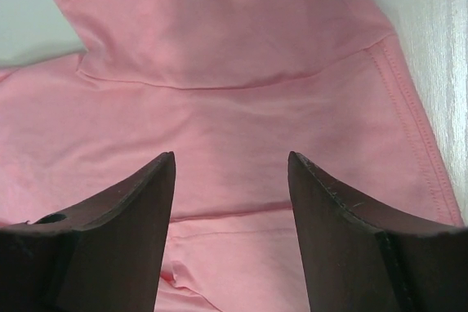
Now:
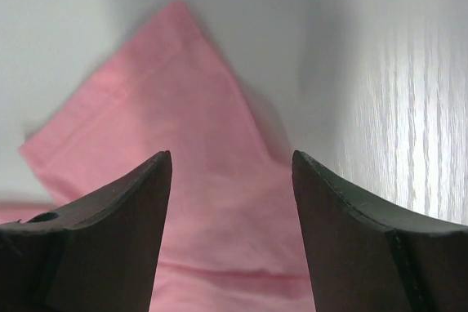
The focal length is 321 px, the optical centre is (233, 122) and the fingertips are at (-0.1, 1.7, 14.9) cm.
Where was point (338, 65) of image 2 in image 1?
out of view
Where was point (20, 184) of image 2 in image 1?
[53, 33]
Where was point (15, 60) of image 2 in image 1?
out of view
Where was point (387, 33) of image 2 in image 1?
out of view
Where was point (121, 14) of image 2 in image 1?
out of view
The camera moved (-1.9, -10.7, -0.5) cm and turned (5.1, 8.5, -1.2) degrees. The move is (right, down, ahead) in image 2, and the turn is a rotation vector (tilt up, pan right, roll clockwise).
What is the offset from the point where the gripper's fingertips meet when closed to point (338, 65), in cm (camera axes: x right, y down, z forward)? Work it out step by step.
In image 1: out of view, so can't triangulate
Depth ≈ 15.6 cm
Right of the camera = (x − centre x) × depth ÷ focal length = (338 − 233) × 15.6 ÷ 321 = 5.1 cm
Down from the camera = (y − centre y) × depth ÷ focal length = (65 − 122) × 15.6 ÷ 321 = -2.8 cm
From the fingertips = (right, down, depth) − fingertips = (5.1, -2.8, 15.6) − (-0.1, 1.7, 14.9) = (5.2, -4.5, 0.7) cm
Is that point where the fingertips would close? no
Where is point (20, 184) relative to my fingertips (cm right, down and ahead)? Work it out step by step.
In image 1: (53, 33)
Lens distortion: small
With the camera's turn undone = (53, 33) rotated by (-5.1, -8.5, 1.2) degrees = (-9, 51)
Shift in y = 51 − 184 = -133 px
Pixels from centre = 51 − 122 = -71 px
Depth = (focal length × move down − pixels from centre × move ahead) ÷ shift = (321 × (-10.7) − (-71) × (-0.5)) ÷ (-133) = (-3434.7 − 35.5) ÷ (-133) = -3470.2 ÷ (-133) = 26.1 cm
Right of the camera ≈ -17.6 cm
Down from the camera ≈ 5.1 cm
From the fingertips = (right, down, depth) − fingertips = (-17.6, 5.1, 26.1) − (-0.1, 1.7, 14.9) = (-17.5, 3.4, 11.2) cm
Is that point where the fingertips would close? no
